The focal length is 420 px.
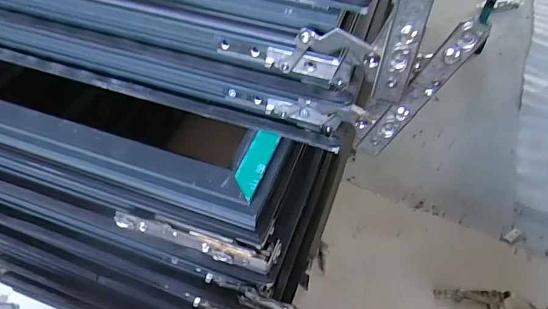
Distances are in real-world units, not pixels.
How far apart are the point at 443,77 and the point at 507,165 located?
1.024 m

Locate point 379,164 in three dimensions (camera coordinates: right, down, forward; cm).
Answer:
(28.9, 2.7, 115.7)

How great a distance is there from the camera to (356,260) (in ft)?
3.180

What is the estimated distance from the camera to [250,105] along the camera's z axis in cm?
39.7

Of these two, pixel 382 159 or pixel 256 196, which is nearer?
pixel 256 196

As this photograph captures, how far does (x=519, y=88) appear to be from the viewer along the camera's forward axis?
54.30 inches

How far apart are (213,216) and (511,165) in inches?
42.22

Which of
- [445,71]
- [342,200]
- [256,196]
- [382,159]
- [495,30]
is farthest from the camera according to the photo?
[495,30]

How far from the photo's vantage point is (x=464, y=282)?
925 millimetres

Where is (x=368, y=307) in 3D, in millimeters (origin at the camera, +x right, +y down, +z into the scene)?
(202, 326, 905)

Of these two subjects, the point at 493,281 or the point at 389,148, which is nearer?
the point at 493,281

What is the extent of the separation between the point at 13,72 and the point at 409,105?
481mm

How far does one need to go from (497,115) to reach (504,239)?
1.308 ft

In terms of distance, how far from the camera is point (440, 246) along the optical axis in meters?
0.981

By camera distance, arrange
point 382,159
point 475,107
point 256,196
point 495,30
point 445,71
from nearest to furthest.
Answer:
1. point 445,71
2. point 256,196
3. point 382,159
4. point 475,107
5. point 495,30

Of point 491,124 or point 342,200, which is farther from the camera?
point 491,124

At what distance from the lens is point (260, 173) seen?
35.8cm

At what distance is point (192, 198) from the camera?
1.164 feet

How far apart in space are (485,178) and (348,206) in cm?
40.7

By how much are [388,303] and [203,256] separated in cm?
66.7

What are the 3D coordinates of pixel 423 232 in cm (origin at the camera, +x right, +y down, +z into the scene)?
(35.7, 18.6, 101.4)

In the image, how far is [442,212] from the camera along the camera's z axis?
3.475 ft

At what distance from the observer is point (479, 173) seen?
1.156m
